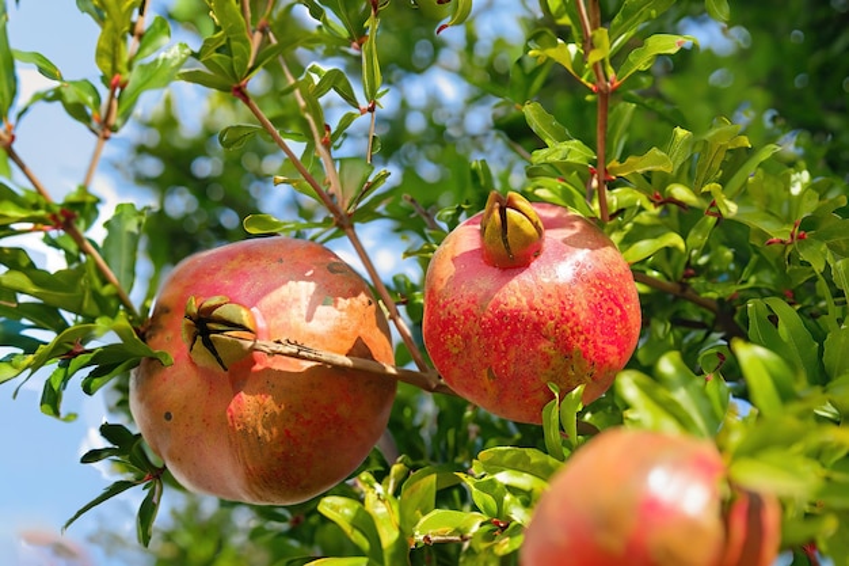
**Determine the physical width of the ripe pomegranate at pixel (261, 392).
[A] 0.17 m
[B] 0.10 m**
B

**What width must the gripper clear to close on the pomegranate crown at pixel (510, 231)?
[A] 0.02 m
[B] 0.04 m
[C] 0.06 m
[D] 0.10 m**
A

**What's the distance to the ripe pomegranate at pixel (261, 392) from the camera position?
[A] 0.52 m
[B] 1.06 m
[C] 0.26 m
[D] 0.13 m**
A

